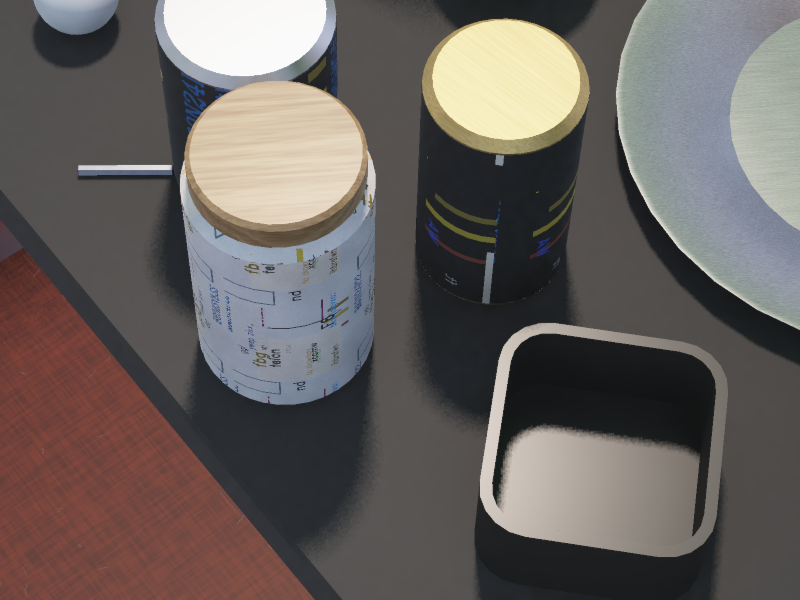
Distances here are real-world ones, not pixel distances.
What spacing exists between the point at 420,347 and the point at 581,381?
7.1 cm

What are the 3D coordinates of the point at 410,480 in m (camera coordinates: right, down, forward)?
(0.004, 0.075, 0.892)

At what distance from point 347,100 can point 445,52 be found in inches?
5.67

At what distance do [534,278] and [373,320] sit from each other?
72 millimetres

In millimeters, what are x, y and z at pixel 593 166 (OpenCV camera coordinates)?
(87, -60, 974)

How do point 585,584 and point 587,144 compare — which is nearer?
point 585,584

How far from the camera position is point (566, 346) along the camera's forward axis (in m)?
0.883

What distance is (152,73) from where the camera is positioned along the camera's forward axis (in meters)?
0.997

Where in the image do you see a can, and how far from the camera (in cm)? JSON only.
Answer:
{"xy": [498, 158], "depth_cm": 83.6}

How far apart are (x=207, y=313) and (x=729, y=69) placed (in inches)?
11.26

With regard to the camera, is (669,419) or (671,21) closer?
(669,419)

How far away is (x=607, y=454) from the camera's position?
896 millimetres

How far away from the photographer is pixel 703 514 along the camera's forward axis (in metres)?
0.839

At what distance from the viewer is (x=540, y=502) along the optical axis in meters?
0.885

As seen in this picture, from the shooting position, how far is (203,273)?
839mm

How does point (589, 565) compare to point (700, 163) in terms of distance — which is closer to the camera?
point (589, 565)

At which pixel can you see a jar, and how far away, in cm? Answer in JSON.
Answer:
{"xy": [281, 240], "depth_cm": 79.8}

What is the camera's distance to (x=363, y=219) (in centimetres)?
81.8

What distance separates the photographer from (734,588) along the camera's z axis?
87.0cm
